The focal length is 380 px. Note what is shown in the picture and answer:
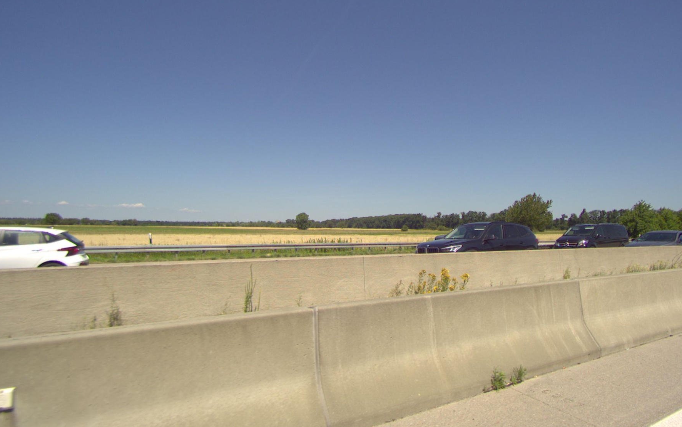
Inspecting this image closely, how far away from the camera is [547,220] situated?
6561 cm

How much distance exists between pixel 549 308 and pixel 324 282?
2.80 metres

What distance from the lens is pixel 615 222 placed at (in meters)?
55.6

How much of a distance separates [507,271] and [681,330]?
2615mm

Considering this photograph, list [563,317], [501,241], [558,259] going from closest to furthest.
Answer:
1. [563,317]
2. [558,259]
3. [501,241]

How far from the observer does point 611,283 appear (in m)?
4.92

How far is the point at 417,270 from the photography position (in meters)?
5.99

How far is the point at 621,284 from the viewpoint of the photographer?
5.09 metres

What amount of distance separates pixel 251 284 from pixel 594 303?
14.2ft

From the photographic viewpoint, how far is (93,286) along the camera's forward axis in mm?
3944

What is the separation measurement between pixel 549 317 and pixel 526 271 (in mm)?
3565

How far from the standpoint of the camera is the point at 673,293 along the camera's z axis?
5.83 meters

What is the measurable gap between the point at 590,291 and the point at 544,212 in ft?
225

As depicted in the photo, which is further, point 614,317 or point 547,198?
point 547,198

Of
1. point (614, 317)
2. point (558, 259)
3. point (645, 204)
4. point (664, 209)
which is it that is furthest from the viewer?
point (664, 209)

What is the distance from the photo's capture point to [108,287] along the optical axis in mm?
4045

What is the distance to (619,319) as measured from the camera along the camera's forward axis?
4.80 metres

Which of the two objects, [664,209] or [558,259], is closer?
[558,259]

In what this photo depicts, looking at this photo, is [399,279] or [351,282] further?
[399,279]

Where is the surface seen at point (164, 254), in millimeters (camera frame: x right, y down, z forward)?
(-4823, 1067, 10449)

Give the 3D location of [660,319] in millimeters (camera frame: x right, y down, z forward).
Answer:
(4524, 1441, 5235)

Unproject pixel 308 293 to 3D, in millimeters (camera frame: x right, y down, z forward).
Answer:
(-440, 1031, 5116)

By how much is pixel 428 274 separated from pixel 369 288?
3.41 feet
